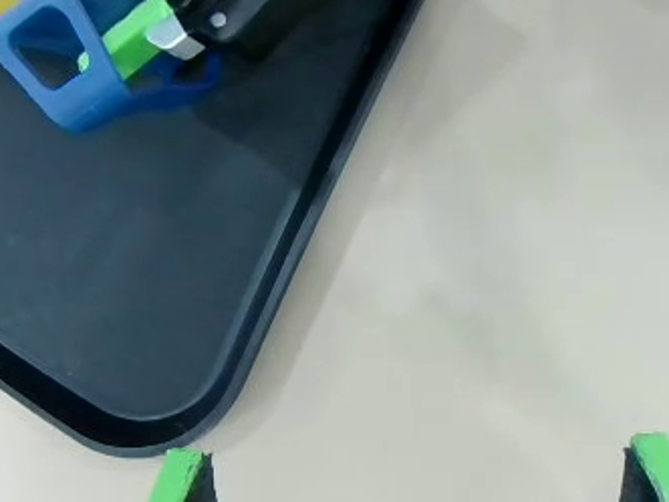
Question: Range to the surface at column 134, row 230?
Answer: 30.4cm or so.

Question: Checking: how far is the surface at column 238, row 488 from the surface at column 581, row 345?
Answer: Somewhere around 15.1cm.

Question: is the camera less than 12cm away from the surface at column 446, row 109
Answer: No.

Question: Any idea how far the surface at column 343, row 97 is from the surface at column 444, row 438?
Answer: They're about 14.0cm apart.

